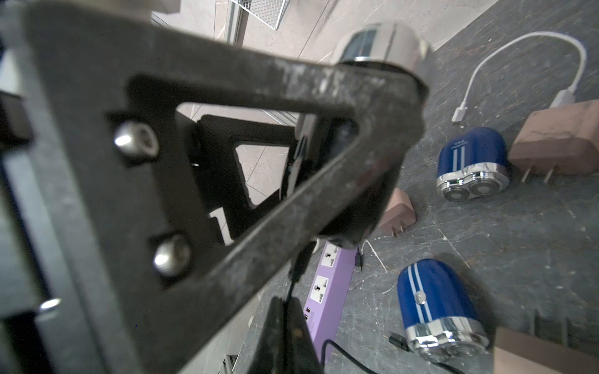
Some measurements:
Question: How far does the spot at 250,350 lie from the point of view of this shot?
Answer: Approximately 49.1 centimeters.

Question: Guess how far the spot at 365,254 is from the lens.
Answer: Approximately 31.3 centimeters.

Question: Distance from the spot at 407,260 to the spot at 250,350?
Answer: Approximately 43.4 centimeters.

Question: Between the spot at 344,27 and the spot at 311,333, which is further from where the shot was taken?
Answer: The spot at 344,27.

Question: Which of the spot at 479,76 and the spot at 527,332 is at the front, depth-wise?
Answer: The spot at 527,332.

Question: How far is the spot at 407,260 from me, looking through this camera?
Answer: Approximately 24.7 centimeters.

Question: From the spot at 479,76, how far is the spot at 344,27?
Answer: Approximately 29.3 centimeters.

